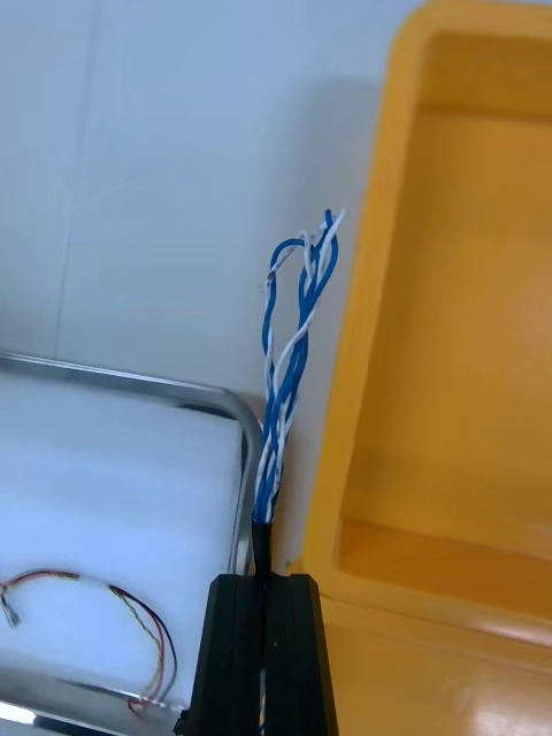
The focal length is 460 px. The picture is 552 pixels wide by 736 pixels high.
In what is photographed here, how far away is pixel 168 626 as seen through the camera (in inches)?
12.74

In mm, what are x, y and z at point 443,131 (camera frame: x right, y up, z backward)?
(110, 147, -280)

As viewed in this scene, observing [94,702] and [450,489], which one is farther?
[94,702]

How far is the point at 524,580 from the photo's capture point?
0.27 metres

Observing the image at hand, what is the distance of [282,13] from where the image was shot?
287 millimetres

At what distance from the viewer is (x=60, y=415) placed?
32.2 cm

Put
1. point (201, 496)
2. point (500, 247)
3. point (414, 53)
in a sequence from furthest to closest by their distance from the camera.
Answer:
point (201, 496)
point (500, 247)
point (414, 53)

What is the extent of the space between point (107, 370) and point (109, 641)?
0.656ft

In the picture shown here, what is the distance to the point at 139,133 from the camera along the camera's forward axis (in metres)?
0.30

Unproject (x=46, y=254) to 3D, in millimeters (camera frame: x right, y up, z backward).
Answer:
(-155, 80, -319)

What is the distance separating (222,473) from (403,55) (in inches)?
10.22

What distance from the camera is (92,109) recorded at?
0.31 meters

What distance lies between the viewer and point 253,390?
30.7cm

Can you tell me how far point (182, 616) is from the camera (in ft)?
1.05

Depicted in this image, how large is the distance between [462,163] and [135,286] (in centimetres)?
22.6

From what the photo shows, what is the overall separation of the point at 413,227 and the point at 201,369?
0.17 m

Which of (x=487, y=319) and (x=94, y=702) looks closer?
(x=487, y=319)
